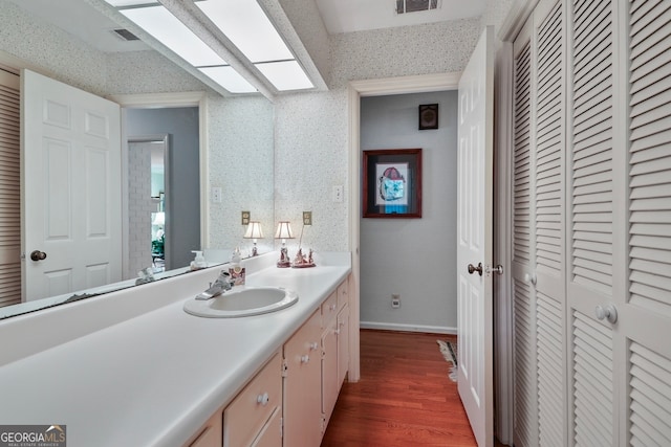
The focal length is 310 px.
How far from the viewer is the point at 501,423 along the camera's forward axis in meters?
1.61

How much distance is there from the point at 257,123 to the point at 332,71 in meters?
0.68

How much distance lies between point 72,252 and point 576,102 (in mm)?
1623

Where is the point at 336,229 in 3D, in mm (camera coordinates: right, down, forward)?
(4, 46, 2236)

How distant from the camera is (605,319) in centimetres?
87

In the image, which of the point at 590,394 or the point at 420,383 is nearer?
the point at 590,394

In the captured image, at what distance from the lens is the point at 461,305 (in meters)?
1.97

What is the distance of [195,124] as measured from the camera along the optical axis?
4.71ft

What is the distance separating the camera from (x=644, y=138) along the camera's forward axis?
28.8 inches

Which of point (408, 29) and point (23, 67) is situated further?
point (408, 29)

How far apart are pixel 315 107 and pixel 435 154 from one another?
4.57 feet

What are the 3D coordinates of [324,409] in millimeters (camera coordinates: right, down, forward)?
(-53, 895, 1473)

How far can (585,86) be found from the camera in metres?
0.97

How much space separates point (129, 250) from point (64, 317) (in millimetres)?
266

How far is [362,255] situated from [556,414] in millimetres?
2217

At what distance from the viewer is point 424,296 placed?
10.2ft

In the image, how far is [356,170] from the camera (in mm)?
2229

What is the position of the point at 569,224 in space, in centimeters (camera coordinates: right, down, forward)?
(81, 0, 106)

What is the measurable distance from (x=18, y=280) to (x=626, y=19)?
5.40 ft

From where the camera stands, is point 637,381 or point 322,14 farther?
point 322,14

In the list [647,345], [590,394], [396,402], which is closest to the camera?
[647,345]

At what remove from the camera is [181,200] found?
1.34 meters

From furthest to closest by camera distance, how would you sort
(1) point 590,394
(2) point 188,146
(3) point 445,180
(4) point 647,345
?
(3) point 445,180 → (2) point 188,146 → (1) point 590,394 → (4) point 647,345
